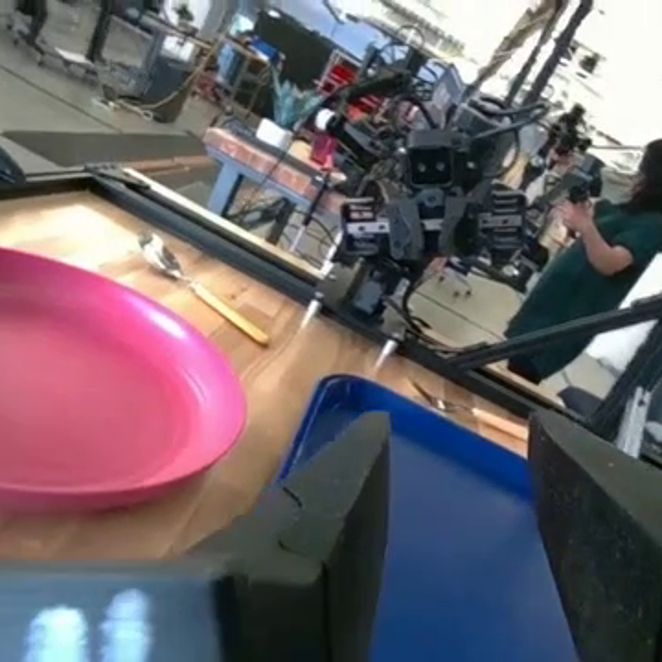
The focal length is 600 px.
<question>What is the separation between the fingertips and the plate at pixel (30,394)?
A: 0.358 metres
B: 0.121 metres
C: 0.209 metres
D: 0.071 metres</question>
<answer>A</answer>
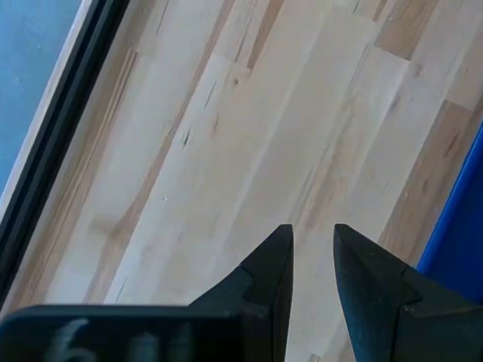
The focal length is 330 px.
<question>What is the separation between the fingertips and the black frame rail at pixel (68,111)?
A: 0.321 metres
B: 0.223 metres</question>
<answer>A</answer>
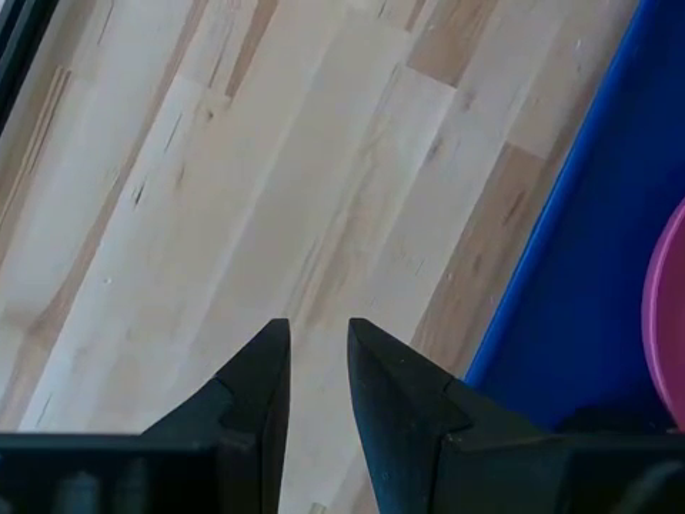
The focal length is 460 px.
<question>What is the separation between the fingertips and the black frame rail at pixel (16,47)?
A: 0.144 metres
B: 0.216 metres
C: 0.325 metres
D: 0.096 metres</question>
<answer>C</answer>
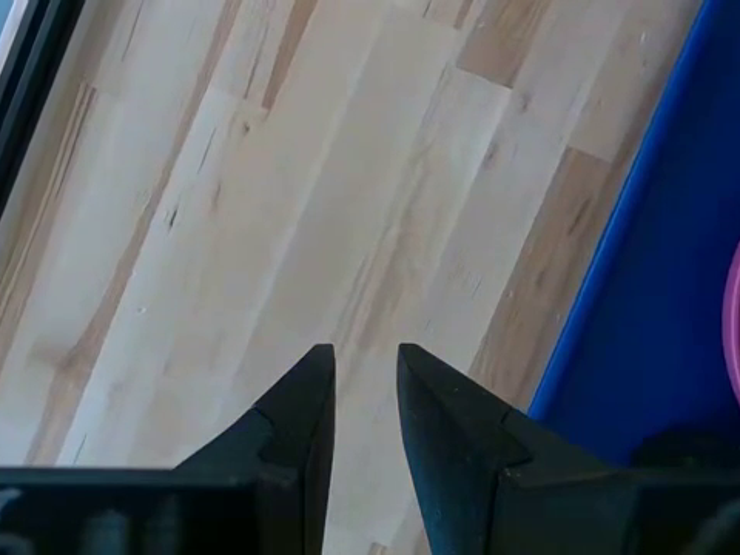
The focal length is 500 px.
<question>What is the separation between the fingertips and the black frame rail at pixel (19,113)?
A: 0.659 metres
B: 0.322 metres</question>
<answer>B</answer>
